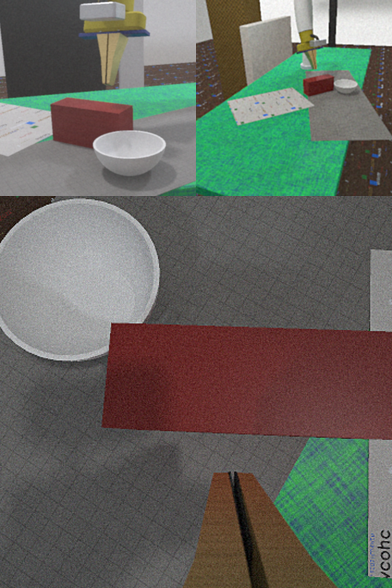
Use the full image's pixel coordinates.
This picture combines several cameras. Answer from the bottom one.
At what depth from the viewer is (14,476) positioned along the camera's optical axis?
0.198 m

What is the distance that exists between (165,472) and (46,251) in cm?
16.0

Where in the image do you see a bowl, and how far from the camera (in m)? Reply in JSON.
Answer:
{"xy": [73, 279], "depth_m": 0.210}

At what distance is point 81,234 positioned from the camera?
19.7 cm

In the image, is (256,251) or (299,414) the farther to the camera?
(256,251)

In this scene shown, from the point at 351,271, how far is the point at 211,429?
0.157m

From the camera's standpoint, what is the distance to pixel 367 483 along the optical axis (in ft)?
0.591

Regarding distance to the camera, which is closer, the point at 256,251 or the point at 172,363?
the point at 172,363

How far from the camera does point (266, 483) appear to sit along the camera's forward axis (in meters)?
0.184

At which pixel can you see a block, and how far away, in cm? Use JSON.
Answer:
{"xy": [253, 381], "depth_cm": 12.9}

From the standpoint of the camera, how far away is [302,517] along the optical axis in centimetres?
18.0

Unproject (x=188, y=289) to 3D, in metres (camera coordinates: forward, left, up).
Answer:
(0.207, 0.004, 0.070)

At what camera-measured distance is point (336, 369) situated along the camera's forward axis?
0.418 feet

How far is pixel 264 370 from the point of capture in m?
0.130

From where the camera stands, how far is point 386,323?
0.192m

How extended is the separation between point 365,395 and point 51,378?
0.186 meters

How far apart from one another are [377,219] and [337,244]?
34mm

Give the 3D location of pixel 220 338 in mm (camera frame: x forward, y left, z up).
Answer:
(133, -11, 24)
